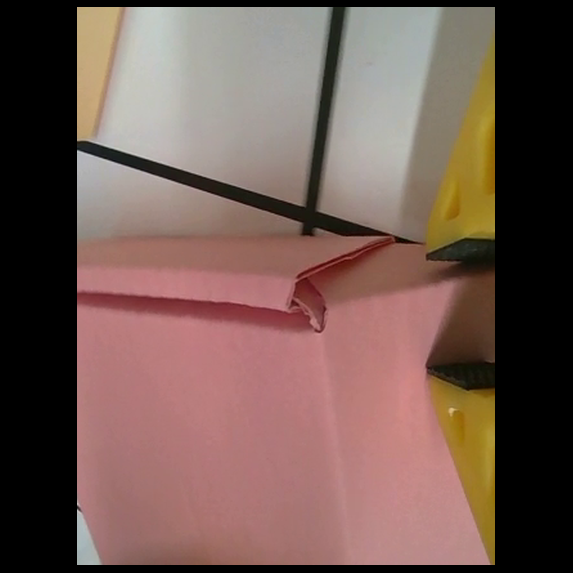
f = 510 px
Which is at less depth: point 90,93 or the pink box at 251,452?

pink box at 251,452

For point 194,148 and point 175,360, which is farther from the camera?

point 194,148

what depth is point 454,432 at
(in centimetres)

8

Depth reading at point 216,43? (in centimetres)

12

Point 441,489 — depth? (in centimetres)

10

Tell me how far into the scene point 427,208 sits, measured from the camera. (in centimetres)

11

